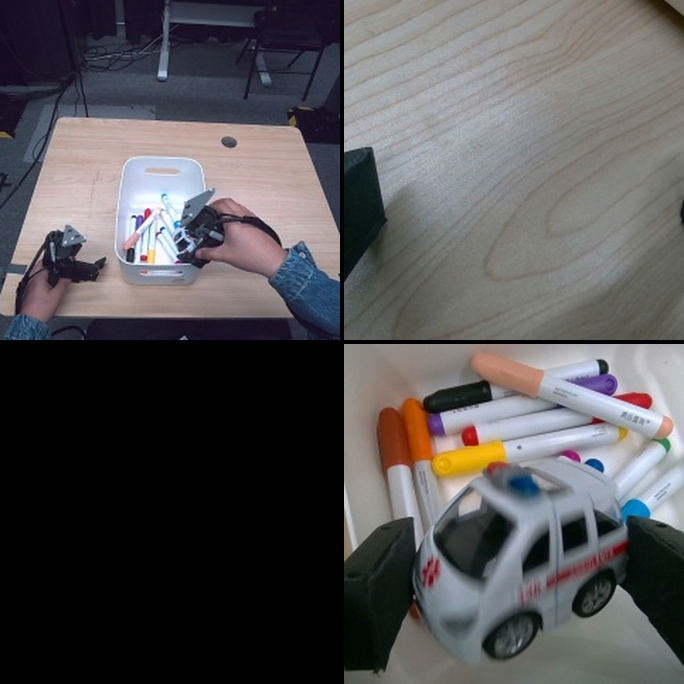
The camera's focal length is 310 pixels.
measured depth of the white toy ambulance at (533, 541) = 3.0 inches
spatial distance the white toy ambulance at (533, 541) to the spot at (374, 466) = 4.9 inches
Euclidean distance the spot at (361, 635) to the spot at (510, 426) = 6.5 inches
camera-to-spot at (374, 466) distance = 6.4 inches
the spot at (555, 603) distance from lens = 3.3 inches
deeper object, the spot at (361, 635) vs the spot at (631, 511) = The spot at (631, 511)
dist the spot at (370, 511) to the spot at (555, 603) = 3.9 inches
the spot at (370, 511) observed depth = 5.5 inches
